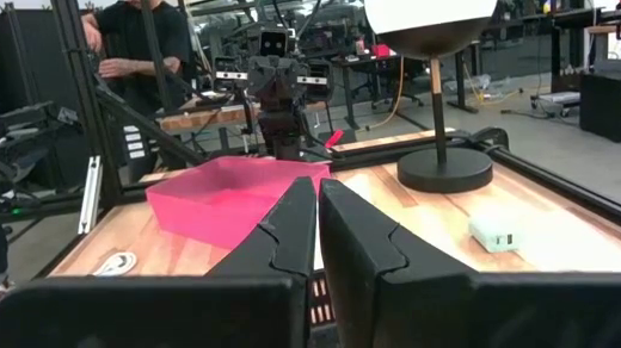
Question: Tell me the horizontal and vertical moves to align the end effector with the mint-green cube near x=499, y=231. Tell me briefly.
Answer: 23.6 cm right and 21.0 cm down to line up with the mint-green cube near x=499, y=231.

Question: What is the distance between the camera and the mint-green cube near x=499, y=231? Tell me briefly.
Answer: I'd say 44.6 cm.

